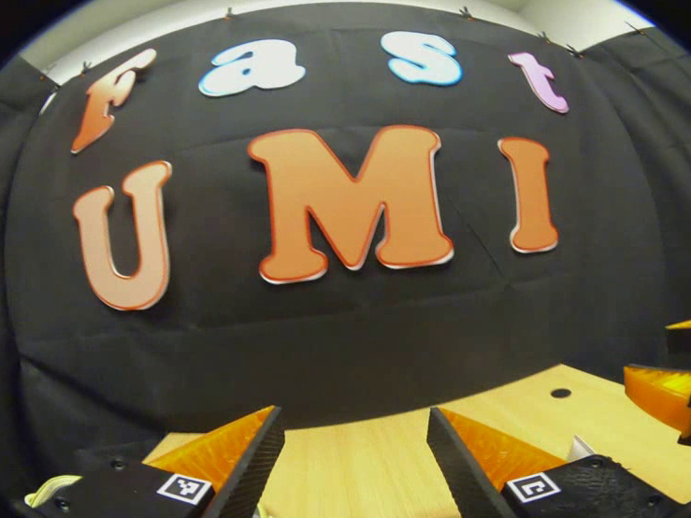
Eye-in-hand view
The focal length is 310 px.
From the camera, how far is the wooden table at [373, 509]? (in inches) 12.4 in.
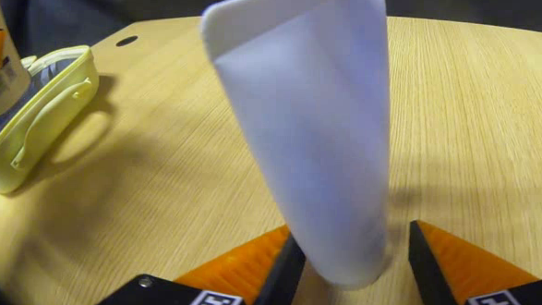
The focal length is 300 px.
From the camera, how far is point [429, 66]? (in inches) 12.0 in.
